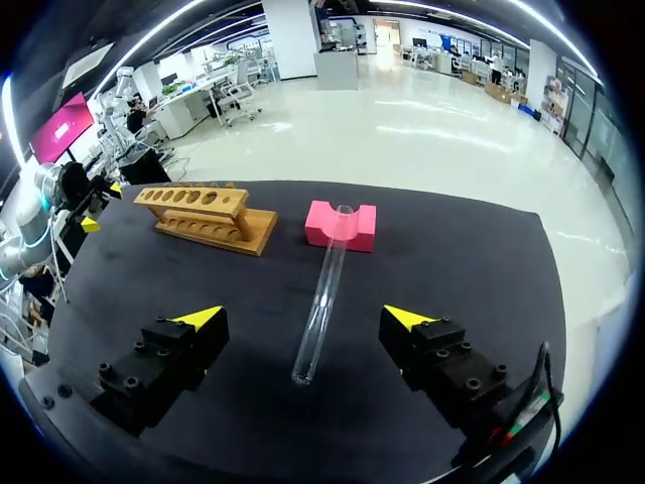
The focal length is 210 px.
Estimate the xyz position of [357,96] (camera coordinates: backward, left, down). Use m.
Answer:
(-2.764, -0.741, -2.163)

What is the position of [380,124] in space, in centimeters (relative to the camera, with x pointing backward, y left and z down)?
(-211.7, -80.9, -126.4)

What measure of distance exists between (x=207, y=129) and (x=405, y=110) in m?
2.983

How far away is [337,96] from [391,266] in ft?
11.363

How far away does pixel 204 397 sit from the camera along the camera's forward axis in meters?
0.163

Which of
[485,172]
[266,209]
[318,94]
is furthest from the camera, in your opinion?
[318,94]

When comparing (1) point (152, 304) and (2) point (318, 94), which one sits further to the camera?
(2) point (318, 94)

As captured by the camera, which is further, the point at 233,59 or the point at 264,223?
the point at 233,59

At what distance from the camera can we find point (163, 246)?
0.311m

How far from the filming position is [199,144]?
250.0 centimetres

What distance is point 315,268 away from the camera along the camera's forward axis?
0.250 metres

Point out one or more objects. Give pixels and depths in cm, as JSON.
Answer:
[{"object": "test tube", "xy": [323, 292], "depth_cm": 22.7}, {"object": "pink block", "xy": [341, 224], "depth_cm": 25.4}]

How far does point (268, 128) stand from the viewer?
7.763 ft

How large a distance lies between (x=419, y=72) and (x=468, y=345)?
20.197ft

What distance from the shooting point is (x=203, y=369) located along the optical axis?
77mm

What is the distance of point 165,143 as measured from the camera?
2.976 metres

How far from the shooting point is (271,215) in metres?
0.295

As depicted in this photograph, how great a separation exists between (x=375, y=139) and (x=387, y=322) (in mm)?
2158
